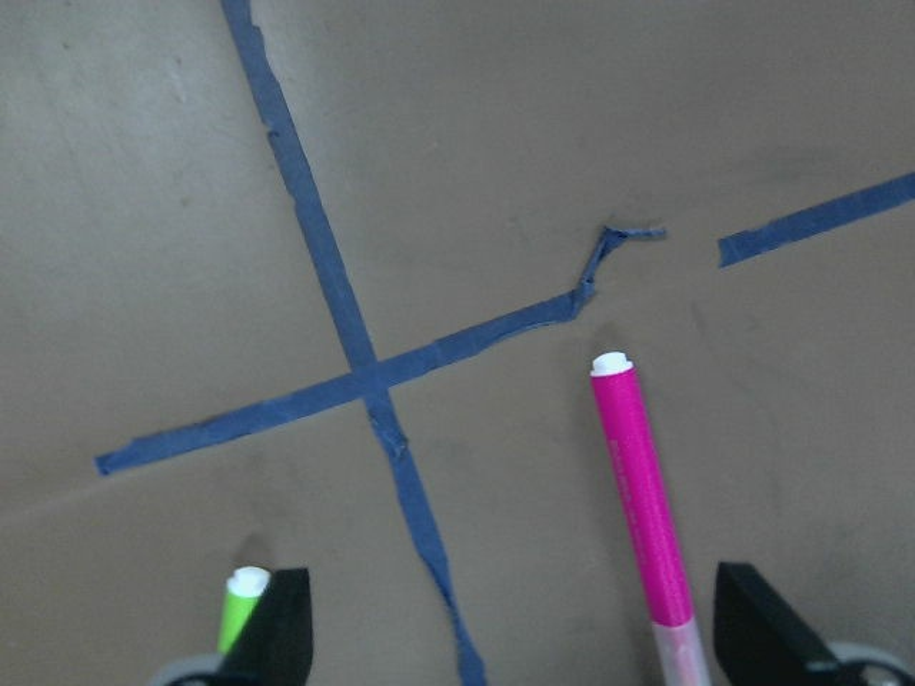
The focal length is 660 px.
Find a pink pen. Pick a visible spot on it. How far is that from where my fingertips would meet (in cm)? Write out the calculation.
Where the fingertips would meet: at (510, 587), depth: about 16.0 cm
Pink pen: at (624, 418), depth: about 23.2 cm
Ahead = object depth - fingertip depth = 23.2 - 16.0 = 7.2 cm
Right of the fingertips: about 4.5 cm
Down from the fingertips: about -3.2 cm
Total distance = sqrt(ahead^2 + right^2 + down^2) = sqrt(7.2^2 + 4.5^2 + (-3.2)^2) = 9.1 cm
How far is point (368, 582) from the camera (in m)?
0.24
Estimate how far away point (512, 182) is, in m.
0.24
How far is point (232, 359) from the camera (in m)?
0.24
